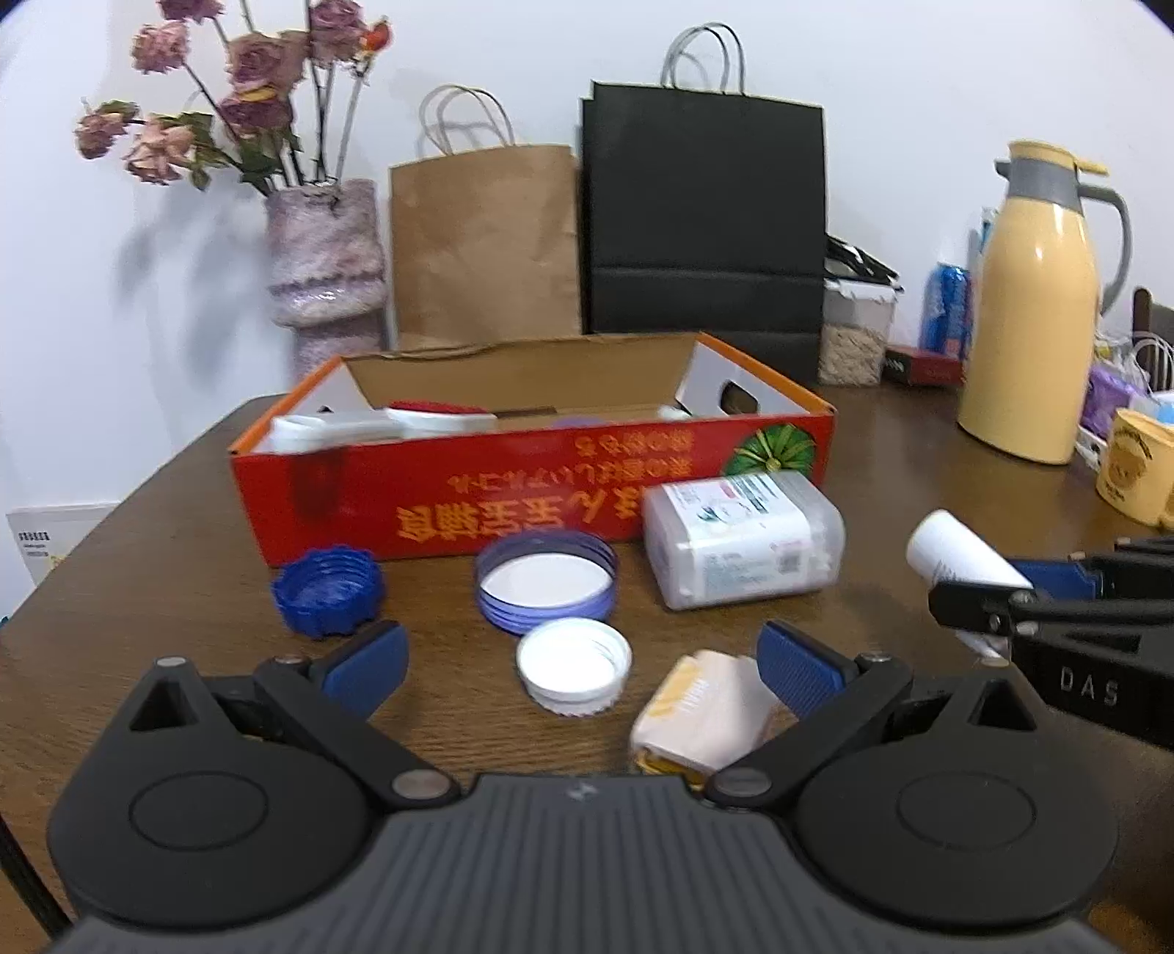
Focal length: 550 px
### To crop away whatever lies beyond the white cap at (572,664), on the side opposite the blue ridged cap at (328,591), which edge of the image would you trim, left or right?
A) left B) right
B

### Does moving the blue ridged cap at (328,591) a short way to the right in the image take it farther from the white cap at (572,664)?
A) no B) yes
A

